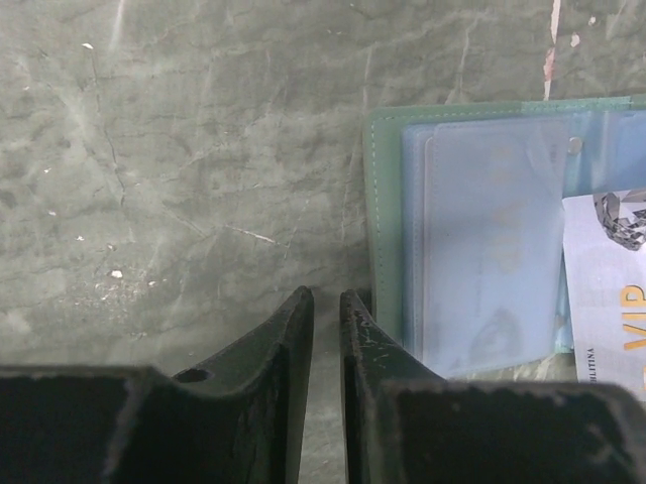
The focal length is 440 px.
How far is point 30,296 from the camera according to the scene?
0.142 metres

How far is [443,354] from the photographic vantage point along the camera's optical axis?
0.160m

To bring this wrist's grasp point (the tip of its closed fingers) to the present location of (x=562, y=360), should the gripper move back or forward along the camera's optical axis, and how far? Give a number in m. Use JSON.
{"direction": "forward", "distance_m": 0.036}

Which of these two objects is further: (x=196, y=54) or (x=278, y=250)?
(x=278, y=250)

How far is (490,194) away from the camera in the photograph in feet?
0.479

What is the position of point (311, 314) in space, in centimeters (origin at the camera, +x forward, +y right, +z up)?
(13.8, -0.3, -2.3)

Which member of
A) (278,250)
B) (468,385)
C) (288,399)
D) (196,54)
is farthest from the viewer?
(278,250)

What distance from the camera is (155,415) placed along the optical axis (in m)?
0.034

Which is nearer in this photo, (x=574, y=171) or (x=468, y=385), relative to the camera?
(x=468, y=385)

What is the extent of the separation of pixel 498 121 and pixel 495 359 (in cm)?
8.8

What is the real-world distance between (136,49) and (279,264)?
0.078 m

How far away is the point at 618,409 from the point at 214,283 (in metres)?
0.133

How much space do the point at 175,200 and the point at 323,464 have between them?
121 millimetres

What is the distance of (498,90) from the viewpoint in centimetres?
14.9

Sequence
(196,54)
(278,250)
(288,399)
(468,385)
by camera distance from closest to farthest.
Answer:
(468,385)
(288,399)
(196,54)
(278,250)

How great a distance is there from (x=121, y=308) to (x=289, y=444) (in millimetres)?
87

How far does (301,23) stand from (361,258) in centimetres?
7.9

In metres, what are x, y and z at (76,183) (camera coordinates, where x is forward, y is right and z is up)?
(0.135, -0.074, 0.018)

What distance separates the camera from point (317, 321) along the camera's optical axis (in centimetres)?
16.1

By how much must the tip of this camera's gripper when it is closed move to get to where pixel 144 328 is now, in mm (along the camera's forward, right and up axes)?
(1, -62, -11)

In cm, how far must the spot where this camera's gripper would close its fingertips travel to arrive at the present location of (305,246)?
1.9

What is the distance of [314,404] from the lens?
17.0cm

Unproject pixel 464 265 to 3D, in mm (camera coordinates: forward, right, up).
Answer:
(152, 50, -8)

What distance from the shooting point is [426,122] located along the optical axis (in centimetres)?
14.7

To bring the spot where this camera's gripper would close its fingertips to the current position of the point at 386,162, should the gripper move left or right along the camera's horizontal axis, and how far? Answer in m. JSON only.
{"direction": "right", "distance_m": 0.021}

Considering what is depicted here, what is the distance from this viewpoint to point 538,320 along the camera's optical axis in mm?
163

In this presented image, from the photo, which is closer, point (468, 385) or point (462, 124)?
point (468, 385)
